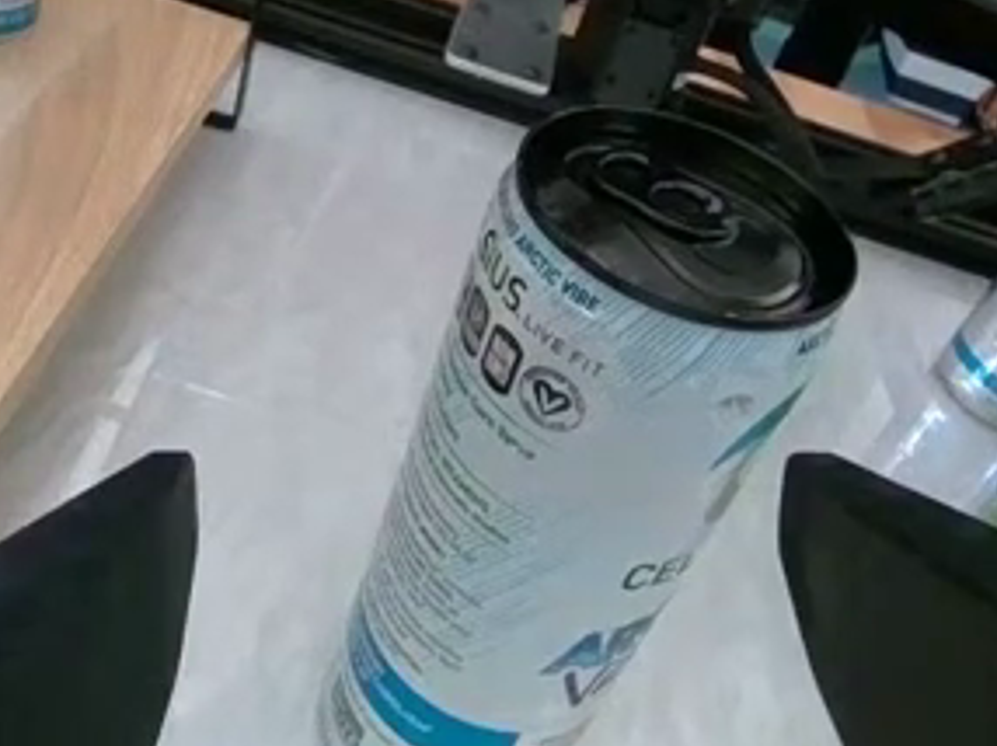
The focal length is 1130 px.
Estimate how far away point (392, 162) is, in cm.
46.2
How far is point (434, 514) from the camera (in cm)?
19.4
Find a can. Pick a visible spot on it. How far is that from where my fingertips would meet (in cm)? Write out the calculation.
Where the fingertips would meet: at (484, 497), depth ≈ 11.0 cm
Can: at (660, 277), depth ≈ 15.7 cm
Ahead = object depth - fingertip depth = 15.7 - 11.0 = 4.7 cm
Right of the fingertips ≈ 2.9 cm
Down from the fingertips ≈ -2.2 cm
Total distance = sqrt(ahead^2 + right^2 + down^2) = sqrt(4.7^2 + 2.9^2 + (-2.2)^2) = 5.9 cm
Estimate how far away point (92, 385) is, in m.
0.322
